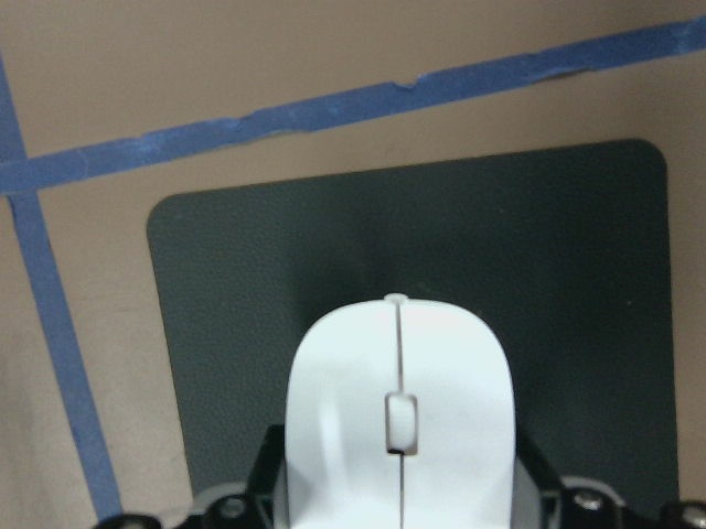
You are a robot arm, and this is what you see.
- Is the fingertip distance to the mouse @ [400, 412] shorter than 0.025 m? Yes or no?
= no
